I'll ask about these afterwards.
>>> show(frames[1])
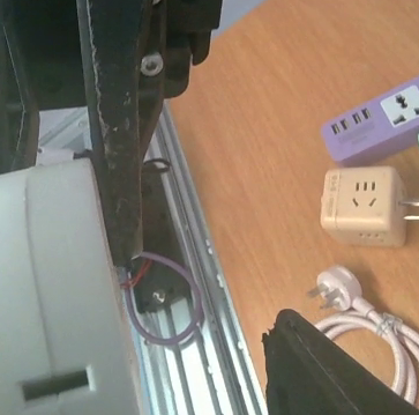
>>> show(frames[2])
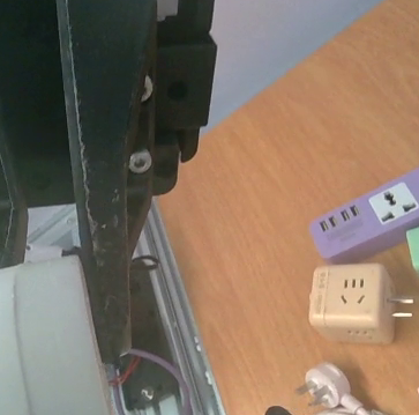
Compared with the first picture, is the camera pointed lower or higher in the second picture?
Higher

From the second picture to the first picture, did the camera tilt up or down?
Down

